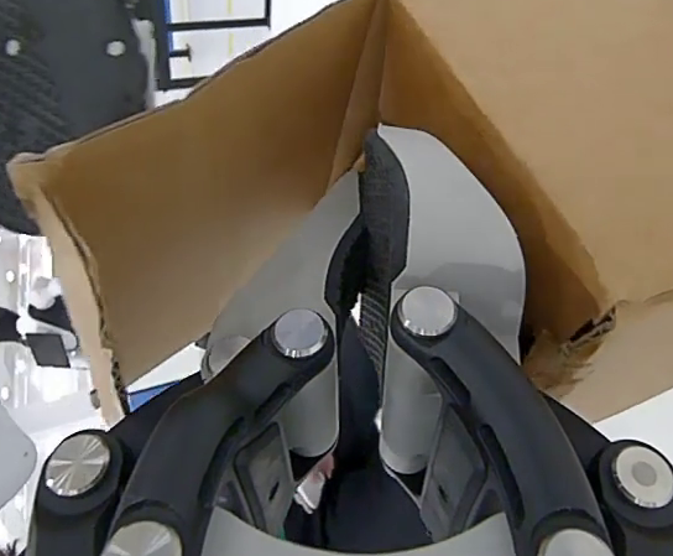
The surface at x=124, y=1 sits 8.6 cm from the camera.
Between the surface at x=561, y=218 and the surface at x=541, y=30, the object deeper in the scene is the surface at x=541, y=30.
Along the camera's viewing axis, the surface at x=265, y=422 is 8.1 cm out.
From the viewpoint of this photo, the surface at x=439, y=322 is 8.0 cm away.
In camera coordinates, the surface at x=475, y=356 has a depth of 7.7 cm.
